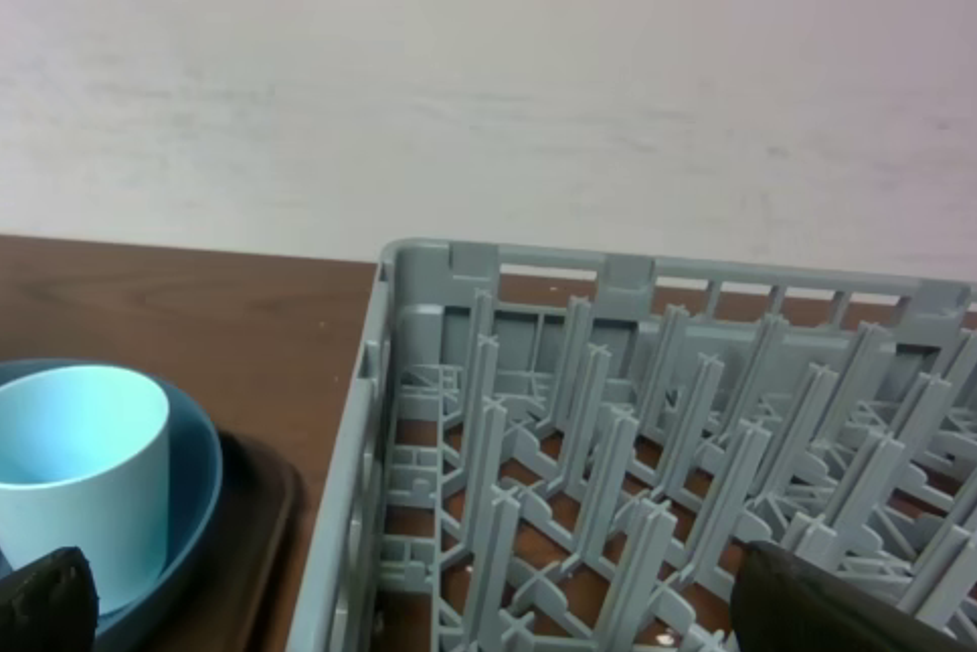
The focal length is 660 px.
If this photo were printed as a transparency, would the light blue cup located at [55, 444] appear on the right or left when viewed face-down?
right
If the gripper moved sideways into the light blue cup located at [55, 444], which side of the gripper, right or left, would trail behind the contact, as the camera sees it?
right
